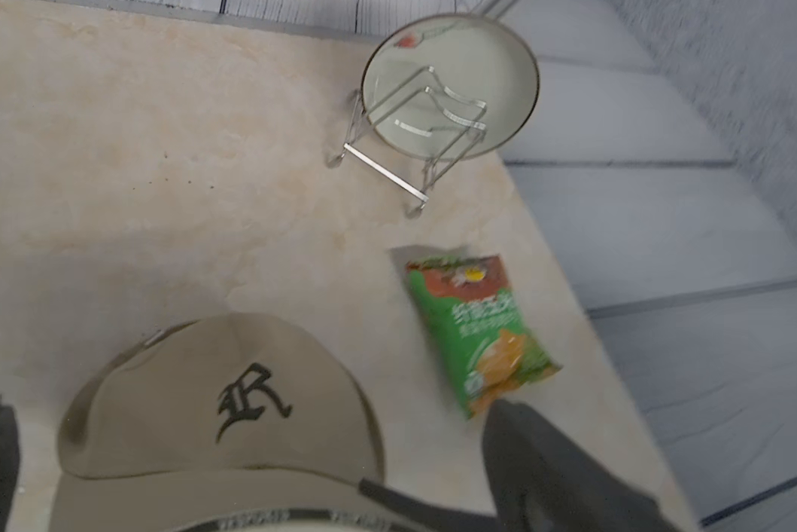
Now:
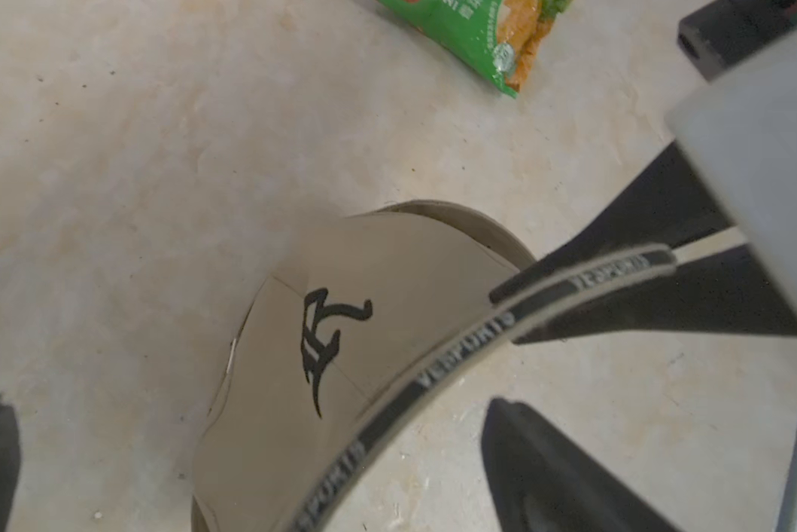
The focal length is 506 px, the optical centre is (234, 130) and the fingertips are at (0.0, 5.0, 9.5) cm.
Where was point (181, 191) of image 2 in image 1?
[209, 301]
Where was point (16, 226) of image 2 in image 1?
[93, 239]
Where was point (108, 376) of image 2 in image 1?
[87, 393]
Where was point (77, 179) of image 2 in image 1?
[148, 239]
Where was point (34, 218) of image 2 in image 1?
[107, 243]
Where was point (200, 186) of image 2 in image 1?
[223, 308]
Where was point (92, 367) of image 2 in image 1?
[79, 377]
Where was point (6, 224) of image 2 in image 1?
[88, 232]
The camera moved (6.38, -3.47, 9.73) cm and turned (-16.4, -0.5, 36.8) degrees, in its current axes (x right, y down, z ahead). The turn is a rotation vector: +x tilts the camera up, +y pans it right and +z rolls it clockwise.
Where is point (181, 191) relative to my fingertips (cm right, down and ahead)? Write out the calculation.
In image 1: (209, 301)
Lens distortion: small, but non-square pixels can throw off triangulation
Depth ≈ 34.0 cm
Right of the camera ≈ -3.6 cm
Down from the camera ≈ 3.8 cm
Offset = (right, down, depth) − fingertips = (-3.6, 3.8, 34.0) − (0.0, 5.0, 9.5) = (-3.6, -1.2, 24.5) cm
Between the fingers? no
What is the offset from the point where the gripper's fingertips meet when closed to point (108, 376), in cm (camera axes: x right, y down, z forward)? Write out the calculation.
In image 1: (87, 393)
Lens distortion: small, but non-square pixels can throw off triangulation
Depth ≈ 28.7 cm
Right of the camera ≈ -7.2 cm
Down from the camera ≈ 13.0 cm
Offset = (right, down, depth) − fingertips = (-7.2, 13.0, 28.7) − (0.0, 5.0, 9.5) = (-7.2, 8.0, 19.2) cm
Between the fingers? no
